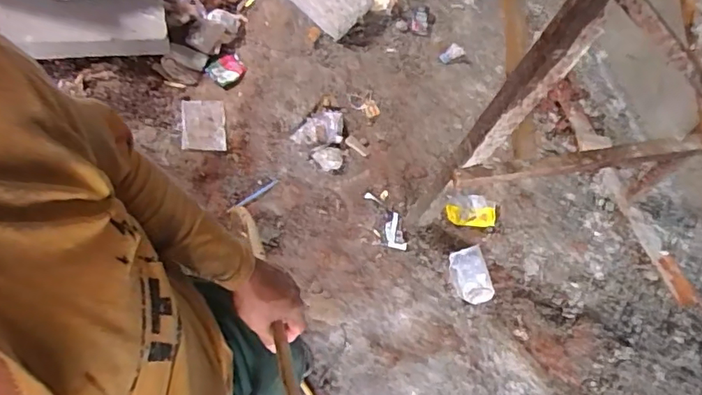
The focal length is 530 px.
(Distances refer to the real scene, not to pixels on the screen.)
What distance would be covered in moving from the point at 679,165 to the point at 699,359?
52.3cm

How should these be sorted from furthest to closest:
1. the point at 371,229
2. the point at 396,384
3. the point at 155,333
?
the point at 371,229
the point at 396,384
the point at 155,333

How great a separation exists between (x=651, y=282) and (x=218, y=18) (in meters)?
1.500

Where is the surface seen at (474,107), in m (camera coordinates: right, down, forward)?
(0.385, -0.280, 1.658)

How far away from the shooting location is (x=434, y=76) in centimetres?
170.2

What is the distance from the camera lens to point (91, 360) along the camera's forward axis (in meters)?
0.263

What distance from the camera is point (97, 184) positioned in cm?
28.8

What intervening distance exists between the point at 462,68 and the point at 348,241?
0.704 meters

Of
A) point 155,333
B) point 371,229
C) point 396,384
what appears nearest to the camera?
point 155,333

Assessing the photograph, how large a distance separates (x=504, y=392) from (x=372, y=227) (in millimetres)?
545

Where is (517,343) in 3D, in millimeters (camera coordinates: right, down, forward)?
(443, 389, 1413)

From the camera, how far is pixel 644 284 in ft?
4.843

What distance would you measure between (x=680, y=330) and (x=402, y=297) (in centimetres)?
75.8

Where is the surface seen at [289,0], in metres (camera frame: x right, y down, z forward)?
(-0.200, -0.646, 1.739)

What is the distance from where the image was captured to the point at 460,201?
152.8 cm

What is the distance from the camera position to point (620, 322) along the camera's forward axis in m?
1.430

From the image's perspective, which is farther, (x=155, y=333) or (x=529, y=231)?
(x=529, y=231)

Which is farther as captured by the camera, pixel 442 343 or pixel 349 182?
pixel 349 182

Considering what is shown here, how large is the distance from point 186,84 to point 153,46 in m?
0.139

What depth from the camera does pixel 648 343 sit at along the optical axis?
1418 mm

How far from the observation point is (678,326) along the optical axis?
4.732ft

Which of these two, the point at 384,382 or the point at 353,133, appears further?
the point at 353,133

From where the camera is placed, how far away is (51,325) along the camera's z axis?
0.801ft
